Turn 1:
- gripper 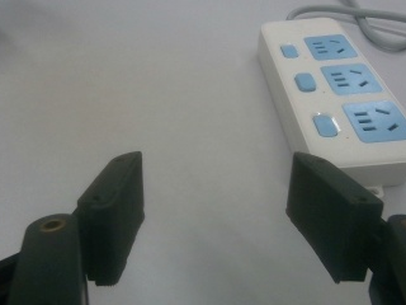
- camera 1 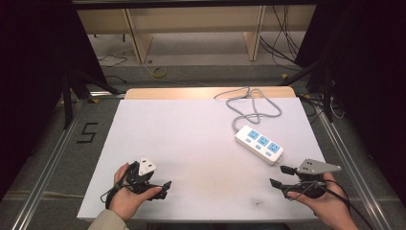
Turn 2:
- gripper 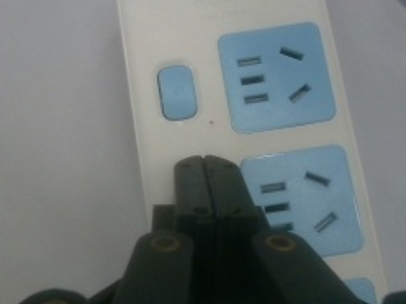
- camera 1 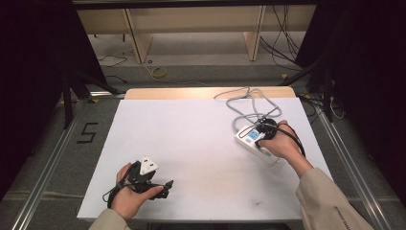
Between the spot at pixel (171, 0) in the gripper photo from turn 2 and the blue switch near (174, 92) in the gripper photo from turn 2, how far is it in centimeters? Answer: ~3.2cm
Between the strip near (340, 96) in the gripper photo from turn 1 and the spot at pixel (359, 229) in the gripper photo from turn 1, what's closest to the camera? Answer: the spot at pixel (359, 229) in the gripper photo from turn 1
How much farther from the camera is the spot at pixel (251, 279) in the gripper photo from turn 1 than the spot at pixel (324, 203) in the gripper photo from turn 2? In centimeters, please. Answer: 3.6cm
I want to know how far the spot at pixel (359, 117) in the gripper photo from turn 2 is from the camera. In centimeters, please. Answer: ~15.2cm
